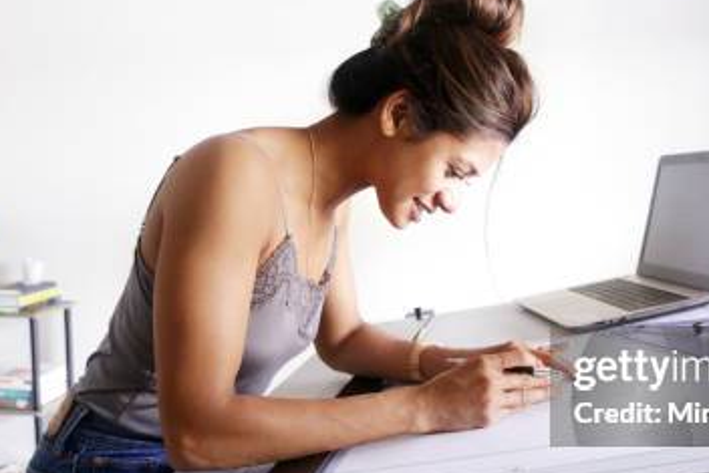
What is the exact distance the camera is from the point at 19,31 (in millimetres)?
3178

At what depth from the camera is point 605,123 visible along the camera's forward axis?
2784 millimetres

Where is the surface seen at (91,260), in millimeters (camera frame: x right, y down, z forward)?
(-948, 89, 3166)

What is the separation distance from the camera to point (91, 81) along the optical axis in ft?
10.3

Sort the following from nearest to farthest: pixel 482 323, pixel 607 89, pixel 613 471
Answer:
1. pixel 613 471
2. pixel 482 323
3. pixel 607 89

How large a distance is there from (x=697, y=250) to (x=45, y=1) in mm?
2486

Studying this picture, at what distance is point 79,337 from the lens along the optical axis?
3.20m

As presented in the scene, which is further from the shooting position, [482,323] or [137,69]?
[137,69]

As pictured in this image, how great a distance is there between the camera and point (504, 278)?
2.88 meters

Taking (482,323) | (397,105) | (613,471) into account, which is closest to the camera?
(613,471)

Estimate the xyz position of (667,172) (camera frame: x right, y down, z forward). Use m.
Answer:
(0.77, -0.16, 2.01)

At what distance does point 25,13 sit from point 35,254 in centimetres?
87

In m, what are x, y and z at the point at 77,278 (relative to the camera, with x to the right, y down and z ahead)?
(-1.00, 0.16, 3.18)

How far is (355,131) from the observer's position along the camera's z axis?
3.31 feet

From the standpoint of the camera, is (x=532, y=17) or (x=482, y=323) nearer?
(x=482, y=323)

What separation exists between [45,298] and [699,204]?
224cm

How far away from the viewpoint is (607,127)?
2.78 metres

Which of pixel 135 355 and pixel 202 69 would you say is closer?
pixel 135 355

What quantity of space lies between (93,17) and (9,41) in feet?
1.10

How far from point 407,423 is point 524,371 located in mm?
178

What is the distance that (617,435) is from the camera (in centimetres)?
78

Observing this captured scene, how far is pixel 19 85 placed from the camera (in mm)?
3191

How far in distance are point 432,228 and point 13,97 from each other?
5.26 feet
